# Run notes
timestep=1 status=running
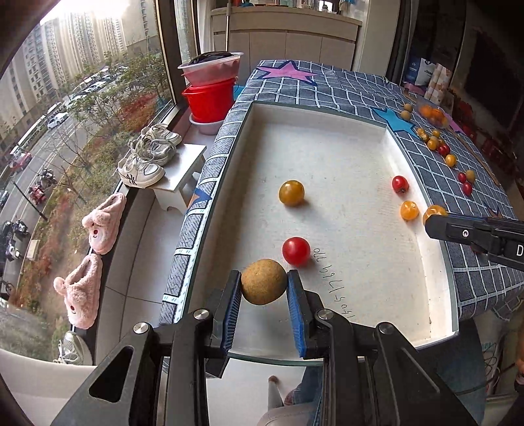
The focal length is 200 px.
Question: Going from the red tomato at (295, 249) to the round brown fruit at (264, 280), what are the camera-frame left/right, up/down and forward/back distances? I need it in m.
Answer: 0.022 to the left; 0.012 down; 0.036 back

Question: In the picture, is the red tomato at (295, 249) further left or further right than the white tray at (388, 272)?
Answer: left

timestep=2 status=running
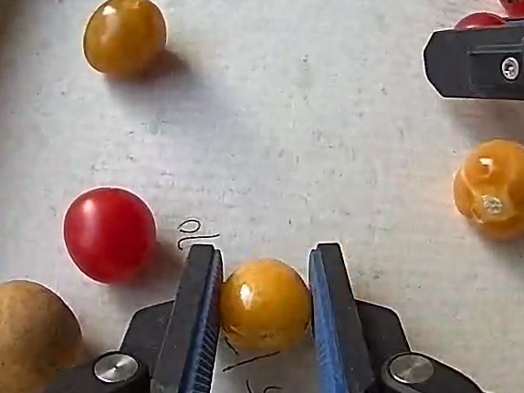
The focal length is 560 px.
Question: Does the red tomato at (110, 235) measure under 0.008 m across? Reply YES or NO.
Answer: NO

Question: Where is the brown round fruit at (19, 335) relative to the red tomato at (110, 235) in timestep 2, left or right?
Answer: left

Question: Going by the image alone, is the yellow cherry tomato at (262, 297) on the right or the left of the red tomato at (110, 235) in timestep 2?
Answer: right

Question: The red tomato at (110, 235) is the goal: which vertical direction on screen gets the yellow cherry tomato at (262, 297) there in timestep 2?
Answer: up

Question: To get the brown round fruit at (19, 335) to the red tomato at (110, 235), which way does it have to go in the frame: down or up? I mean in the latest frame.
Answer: up

